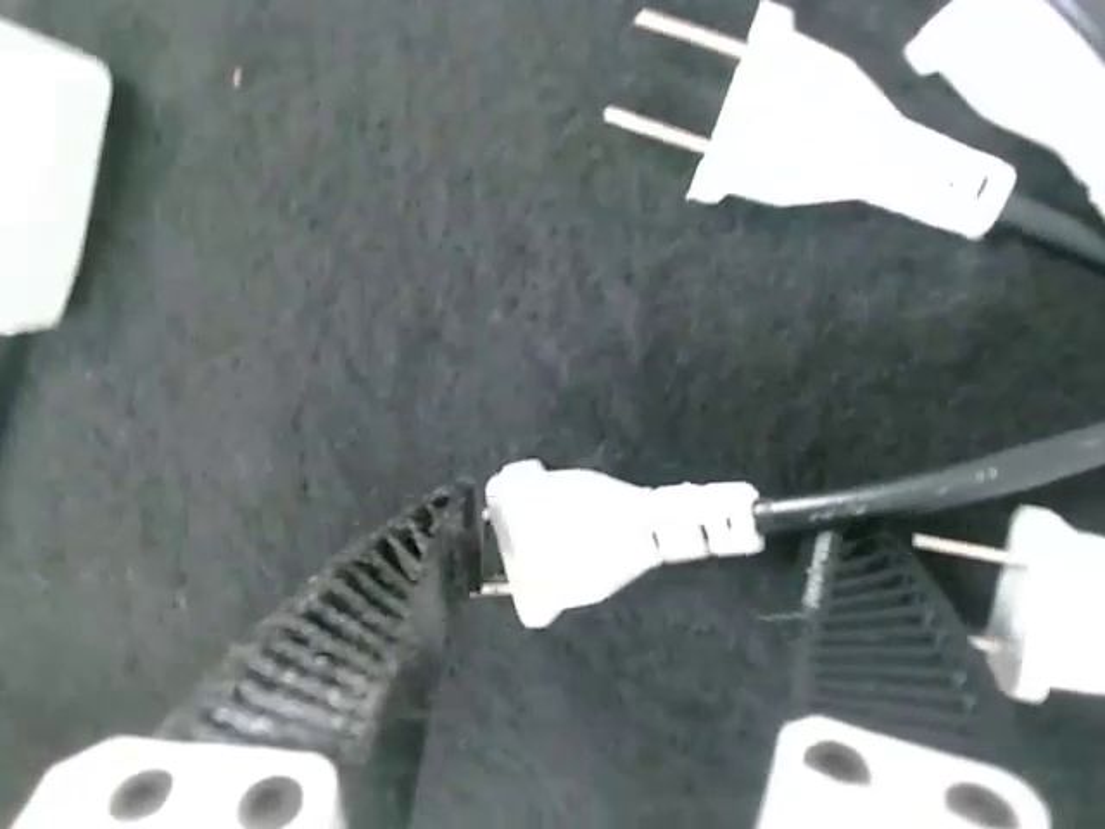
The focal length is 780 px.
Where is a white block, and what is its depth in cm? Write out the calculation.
Position in the image: (44, 171)
Edge pixels: (56, 40), (56, 325)
Apparent size = 325 - 40 = 285 px
Actual size ≈ 5.0 cm
Depth = focal length * actual size / apparent size = 780 * 5.0 / 285 = 13.7 cm
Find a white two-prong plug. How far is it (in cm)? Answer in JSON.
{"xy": [606, 541], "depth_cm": 11.3}
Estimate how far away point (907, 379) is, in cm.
10.6
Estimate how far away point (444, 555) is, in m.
0.111
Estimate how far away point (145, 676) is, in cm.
15.8
